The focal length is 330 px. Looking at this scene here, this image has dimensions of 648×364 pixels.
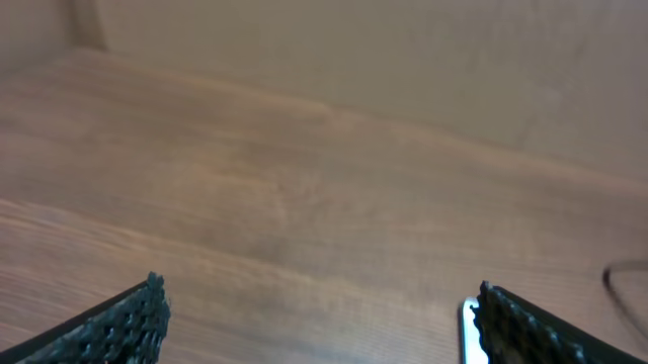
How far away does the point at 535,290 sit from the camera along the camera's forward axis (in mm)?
365

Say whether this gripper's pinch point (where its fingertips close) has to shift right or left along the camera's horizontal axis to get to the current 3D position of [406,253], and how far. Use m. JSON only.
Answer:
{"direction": "right", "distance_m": 0.094}

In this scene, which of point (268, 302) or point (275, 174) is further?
point (275, 174)

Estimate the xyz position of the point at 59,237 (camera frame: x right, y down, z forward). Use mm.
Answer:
(-260, 54, 319)

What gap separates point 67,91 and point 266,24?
33.1 cm

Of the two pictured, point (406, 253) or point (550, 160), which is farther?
point (550, 160)

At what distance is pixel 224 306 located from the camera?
295 millimetres

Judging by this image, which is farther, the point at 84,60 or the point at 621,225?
the point at 84,60

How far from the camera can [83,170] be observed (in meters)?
0.389

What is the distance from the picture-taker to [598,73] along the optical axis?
1.718 ft

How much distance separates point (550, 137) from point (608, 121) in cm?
8.8

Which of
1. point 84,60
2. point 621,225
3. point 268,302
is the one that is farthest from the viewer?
point 84,60

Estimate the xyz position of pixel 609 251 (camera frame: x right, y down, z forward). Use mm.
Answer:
(379, 92, 434)

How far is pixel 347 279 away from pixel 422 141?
0.322 m

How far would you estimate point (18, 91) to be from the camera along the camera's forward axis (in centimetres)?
48.5

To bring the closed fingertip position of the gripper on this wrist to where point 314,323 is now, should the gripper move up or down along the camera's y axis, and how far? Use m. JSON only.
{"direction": "down", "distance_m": 0.094}

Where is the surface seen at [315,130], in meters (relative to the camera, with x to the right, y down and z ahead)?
(-0.016, -0.084, 0.535)

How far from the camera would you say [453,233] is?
0.412 meters

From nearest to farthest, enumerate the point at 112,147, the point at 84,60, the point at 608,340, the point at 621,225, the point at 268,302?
the point at 268,302
the point at 608,340
the point at 112,147
the point at 621,225
the point at 84,60

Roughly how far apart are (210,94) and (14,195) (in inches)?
12.10

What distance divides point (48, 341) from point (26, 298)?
29.9 cm

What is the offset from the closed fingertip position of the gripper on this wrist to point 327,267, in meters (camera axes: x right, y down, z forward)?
(0.004, 0.055, 0.249)

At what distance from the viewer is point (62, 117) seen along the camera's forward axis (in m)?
0.455

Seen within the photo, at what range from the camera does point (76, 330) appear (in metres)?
0.063

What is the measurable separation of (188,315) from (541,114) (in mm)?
627

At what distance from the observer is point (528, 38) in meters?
0.510

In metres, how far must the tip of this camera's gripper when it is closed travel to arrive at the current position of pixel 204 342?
0.224
